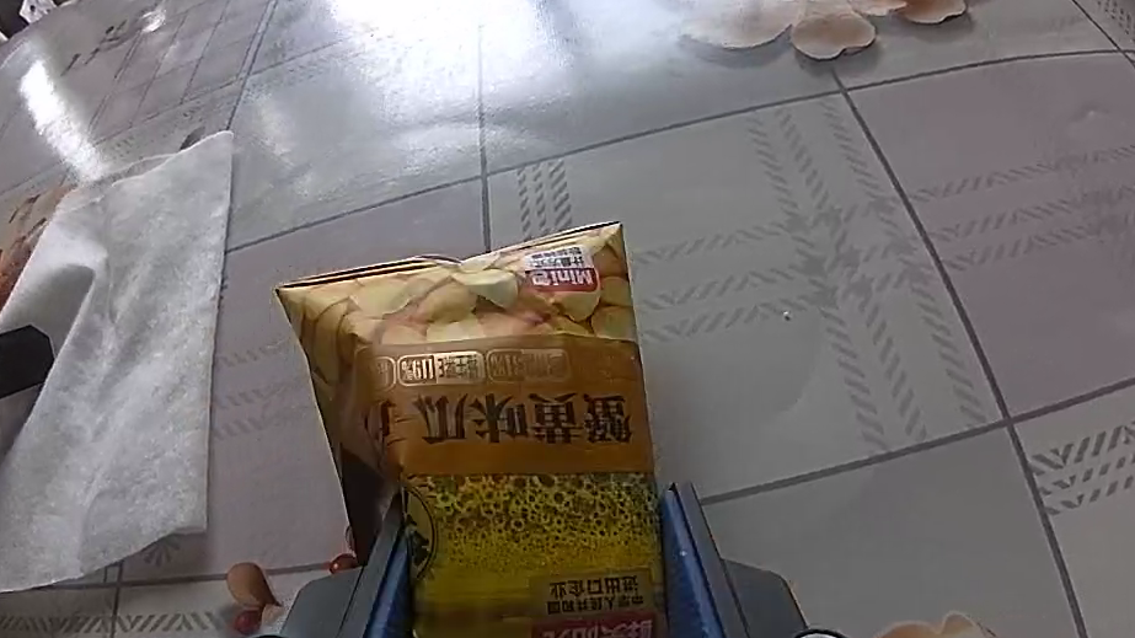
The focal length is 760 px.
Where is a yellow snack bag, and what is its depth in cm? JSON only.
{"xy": [480, 386], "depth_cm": 11.8}
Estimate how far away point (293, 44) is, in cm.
27.6
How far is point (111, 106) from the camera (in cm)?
30.6
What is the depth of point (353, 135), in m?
0.226
